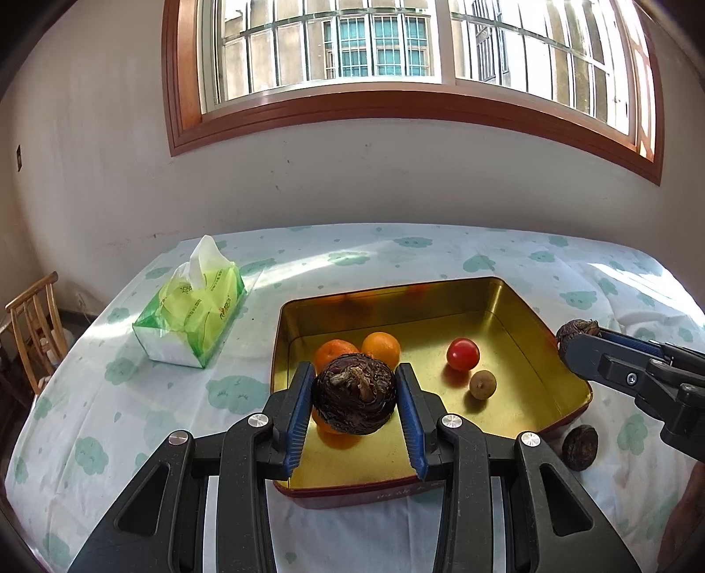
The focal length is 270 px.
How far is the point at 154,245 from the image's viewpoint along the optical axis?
30.47 inches

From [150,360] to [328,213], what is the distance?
20.62 inches

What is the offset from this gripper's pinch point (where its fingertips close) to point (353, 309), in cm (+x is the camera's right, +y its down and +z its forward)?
(-0.1, -2.4, 14.2)

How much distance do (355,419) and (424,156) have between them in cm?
59.6

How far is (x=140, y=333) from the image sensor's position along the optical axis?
23.3 cm

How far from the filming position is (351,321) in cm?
28.0

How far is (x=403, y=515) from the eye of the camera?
5.37 inches

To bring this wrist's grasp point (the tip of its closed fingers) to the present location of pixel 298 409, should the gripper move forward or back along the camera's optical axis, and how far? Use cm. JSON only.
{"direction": "back", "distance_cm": 4.3}

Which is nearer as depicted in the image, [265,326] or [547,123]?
[265,326]

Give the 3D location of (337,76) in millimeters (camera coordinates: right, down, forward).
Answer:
(-50, -658, 604)

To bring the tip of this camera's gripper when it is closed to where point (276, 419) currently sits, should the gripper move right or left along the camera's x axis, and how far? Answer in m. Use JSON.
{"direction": "left", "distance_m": 0.025}

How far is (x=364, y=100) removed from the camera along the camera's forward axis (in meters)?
0.47

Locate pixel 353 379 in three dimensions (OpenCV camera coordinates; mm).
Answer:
(0, 32, 103)

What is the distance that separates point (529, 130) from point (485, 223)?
273mm

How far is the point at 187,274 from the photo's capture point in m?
0.25

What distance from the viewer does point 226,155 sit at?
1.908 ft

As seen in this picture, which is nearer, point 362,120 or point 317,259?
point 317,259

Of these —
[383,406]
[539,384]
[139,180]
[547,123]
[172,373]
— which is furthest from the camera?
[139,180]

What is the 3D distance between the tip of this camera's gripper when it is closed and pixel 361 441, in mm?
93

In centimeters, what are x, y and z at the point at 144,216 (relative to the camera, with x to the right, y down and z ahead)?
(-73.3, -28.9, 70.6)

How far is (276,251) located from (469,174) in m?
0.46

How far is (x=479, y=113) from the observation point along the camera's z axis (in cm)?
45.0

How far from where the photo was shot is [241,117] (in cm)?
51.2

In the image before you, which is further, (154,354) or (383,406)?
(154,354)

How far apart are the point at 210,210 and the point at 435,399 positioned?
0.80 metres

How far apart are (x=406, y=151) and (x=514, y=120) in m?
0.28

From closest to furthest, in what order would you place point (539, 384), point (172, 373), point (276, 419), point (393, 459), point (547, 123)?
point (276, 419) < point (393, 459) < point (539, 384) < point (172, 373) < point (547, 123)
